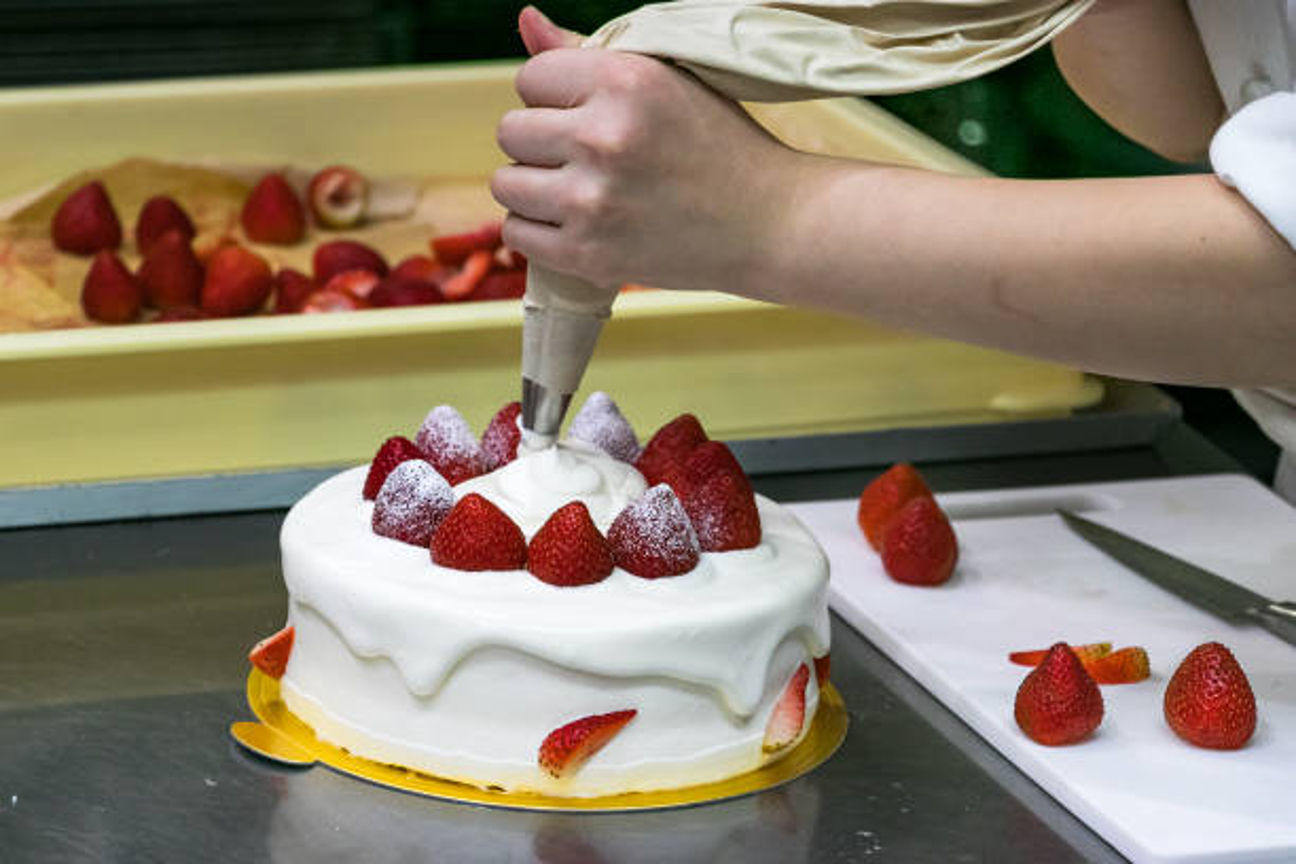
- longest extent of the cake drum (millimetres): 220
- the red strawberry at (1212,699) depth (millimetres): 1102
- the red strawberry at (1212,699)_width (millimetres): 32
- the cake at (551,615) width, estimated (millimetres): 197
